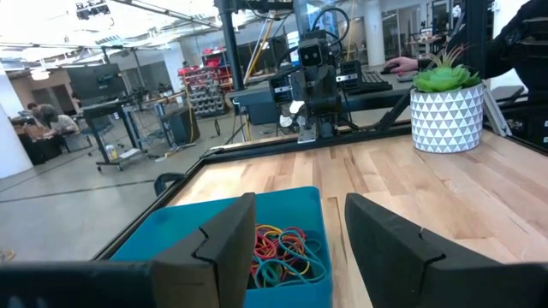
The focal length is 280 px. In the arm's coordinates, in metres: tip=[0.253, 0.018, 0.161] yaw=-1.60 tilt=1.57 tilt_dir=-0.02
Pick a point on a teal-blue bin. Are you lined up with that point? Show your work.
Teal-blue bin: pixel (288, 208)
Where the gripper would land if lowered straight down: below the image
Offset right in the image: about -0.025 m
Offset up in the image: about 0.258 m
Image right, in the arm's axes = (cos(yaw), sin(yaw)) = (cos(-1.60), sin(-1.60)) = (-0.029, -1.000)
Image up, in the arm's axes = (-sin(yaw), cos(yaw)) = (1.000, -0.029)
Move = offset right * image right + offset up * image up = -0.025 * (-0.029, -1.000) + 0.258 * (1.000, -0.029) = (0.259, 0.018) m
New position = tip + move = (0.253, 0.018) + (0.259, 0.018) = (0.512, 0.036) m
Length of the move = sqrt(0.259^2 + 0.018^2) = 0.260 m
Lined up (within 0.02 m)? 0.260 >= 0.02, so no
